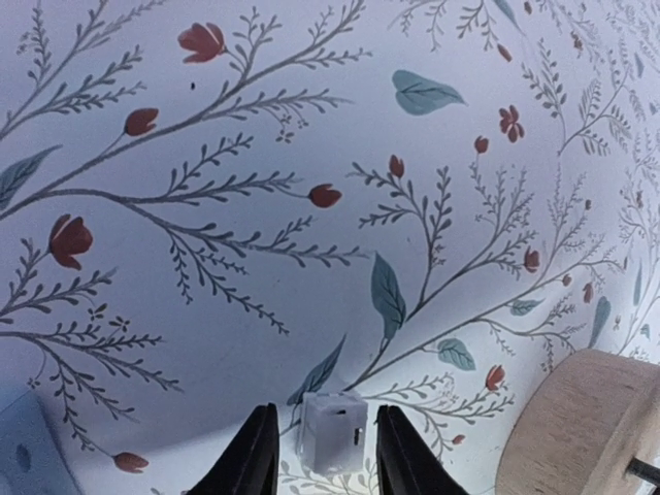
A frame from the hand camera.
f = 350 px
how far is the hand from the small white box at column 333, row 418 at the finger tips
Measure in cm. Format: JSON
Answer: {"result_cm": 0.2}
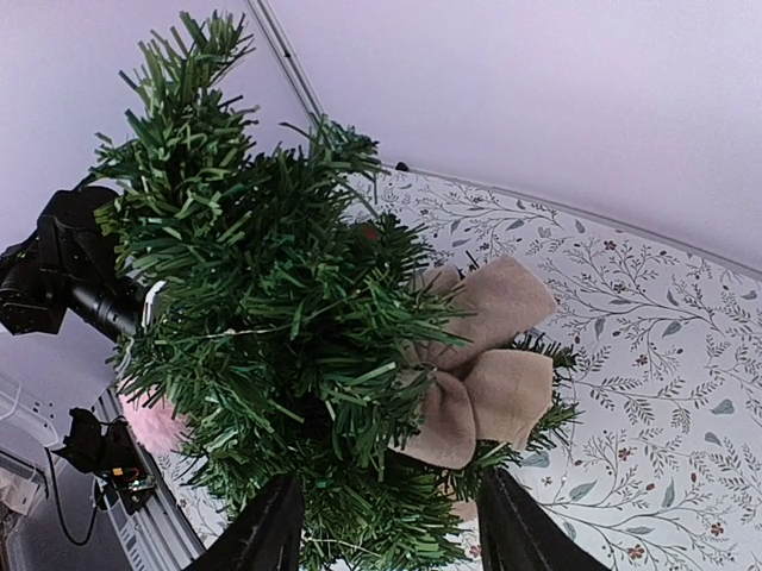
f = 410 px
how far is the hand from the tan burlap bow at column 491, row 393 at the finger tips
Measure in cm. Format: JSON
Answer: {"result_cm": 7.9}
